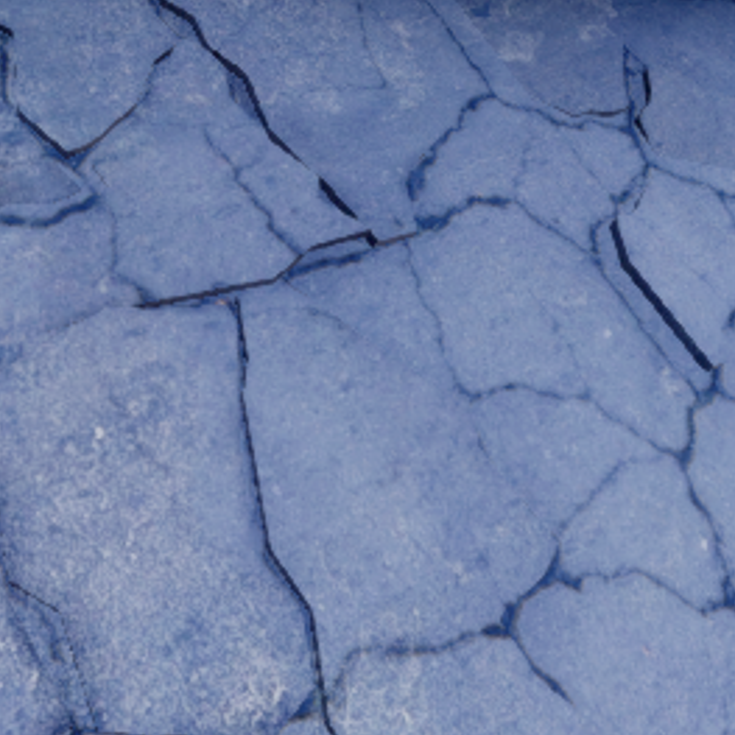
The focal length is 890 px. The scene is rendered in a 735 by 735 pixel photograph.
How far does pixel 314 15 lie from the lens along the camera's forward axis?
134 inches

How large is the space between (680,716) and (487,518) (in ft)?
2.19

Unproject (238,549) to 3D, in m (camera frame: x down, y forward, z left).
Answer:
(0.45, 2.46, 0.35)

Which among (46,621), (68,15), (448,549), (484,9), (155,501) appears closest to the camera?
(46,621)

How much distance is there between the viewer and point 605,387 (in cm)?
316

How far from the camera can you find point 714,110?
3895mm

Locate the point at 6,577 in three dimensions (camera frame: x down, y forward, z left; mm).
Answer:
(509, 2251, 902)

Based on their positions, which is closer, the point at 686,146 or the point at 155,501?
the point at 155,501

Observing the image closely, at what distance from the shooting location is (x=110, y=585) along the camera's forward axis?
2304 mm

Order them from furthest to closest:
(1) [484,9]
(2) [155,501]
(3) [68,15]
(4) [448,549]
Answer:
(1) [484,9], (3) [68,15], (4) [448,549], (2) [155,501]

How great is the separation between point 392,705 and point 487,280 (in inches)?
53.8

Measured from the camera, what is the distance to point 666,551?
2.98m

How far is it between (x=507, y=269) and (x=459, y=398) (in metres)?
0.58

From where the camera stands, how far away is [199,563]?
94.9 inches

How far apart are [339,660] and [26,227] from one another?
149 centimetres

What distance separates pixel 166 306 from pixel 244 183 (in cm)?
51

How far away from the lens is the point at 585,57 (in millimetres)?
3797

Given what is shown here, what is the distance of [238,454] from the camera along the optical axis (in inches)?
101

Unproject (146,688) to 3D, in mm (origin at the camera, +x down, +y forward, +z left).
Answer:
(734, 2254, 539)

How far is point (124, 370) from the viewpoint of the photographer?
2528mm

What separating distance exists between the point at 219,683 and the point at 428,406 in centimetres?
99

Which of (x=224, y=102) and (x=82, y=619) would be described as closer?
(x=82, y=619)
